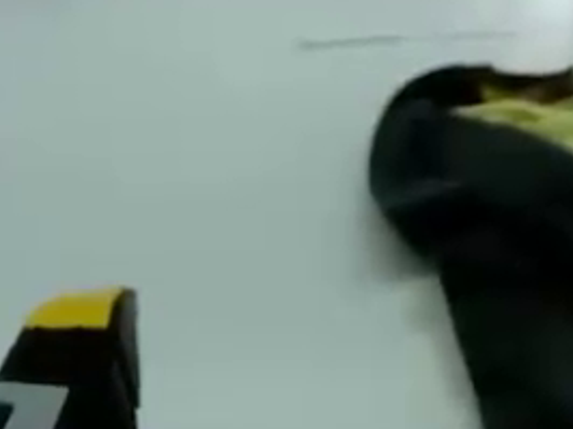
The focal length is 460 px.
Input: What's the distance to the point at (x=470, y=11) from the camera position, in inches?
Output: 22.9 in
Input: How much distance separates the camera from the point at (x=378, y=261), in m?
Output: 0.254 m
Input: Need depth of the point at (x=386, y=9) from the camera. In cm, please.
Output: 58.9 cm
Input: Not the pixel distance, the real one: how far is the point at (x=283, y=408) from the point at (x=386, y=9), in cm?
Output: 56.3 cm
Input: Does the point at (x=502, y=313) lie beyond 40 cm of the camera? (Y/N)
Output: N
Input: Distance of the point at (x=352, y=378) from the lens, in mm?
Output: 202 mm
